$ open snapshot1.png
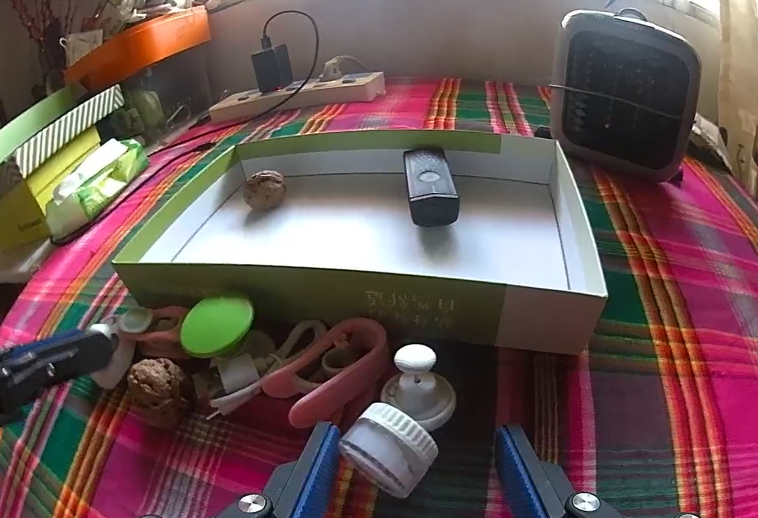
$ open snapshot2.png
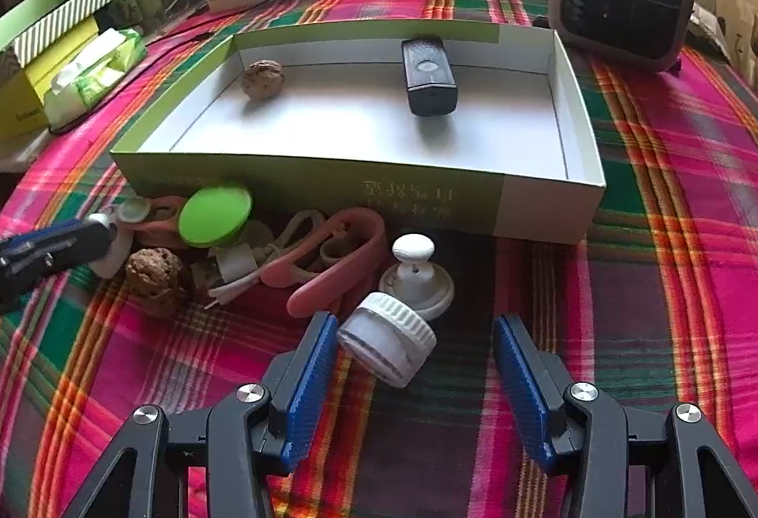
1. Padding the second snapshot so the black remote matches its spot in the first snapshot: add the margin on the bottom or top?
Top
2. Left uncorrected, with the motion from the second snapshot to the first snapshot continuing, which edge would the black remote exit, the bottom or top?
Bottom
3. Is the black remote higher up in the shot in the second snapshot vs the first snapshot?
Yes
